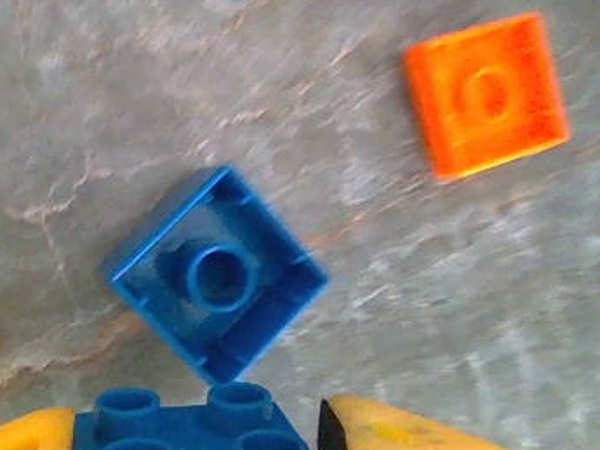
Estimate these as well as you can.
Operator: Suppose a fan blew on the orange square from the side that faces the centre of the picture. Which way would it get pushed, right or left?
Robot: right
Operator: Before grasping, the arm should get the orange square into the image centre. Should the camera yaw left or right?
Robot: right
